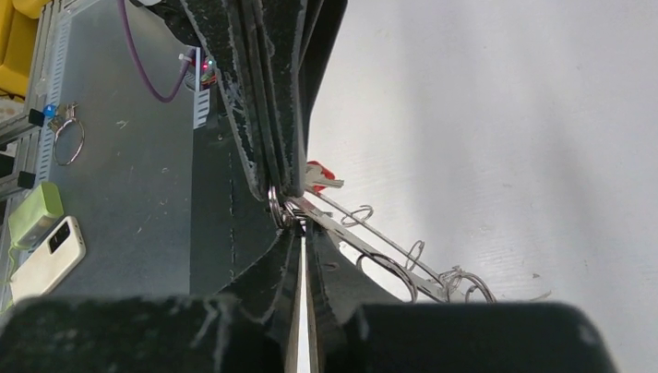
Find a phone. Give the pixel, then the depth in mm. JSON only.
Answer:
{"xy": [53, 251], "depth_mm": 592}

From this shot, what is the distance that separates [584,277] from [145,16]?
72.2cm

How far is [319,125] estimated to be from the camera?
1.496 feet

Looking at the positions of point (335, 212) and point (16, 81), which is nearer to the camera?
point (335, 212)

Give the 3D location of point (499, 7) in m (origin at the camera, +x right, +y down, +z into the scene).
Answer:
(0.169, -0.178, 0.401)

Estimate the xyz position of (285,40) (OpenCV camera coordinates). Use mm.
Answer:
(-11, -37, 100)

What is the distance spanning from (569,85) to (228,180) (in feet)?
1.221

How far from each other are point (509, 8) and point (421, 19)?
87 millimetres

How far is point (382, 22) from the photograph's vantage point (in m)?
0.456

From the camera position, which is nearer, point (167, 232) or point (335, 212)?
point (335, 212)

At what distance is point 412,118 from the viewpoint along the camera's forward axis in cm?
41.1

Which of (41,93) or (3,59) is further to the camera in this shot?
(3,59)

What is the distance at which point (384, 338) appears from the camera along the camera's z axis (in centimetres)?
3.2

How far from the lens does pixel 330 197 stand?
0.427m

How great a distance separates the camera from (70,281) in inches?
22.70

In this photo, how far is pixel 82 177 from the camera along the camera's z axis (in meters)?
0.627

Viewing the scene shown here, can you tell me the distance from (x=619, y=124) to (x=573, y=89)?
0.046 metres

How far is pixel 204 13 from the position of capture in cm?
9.6
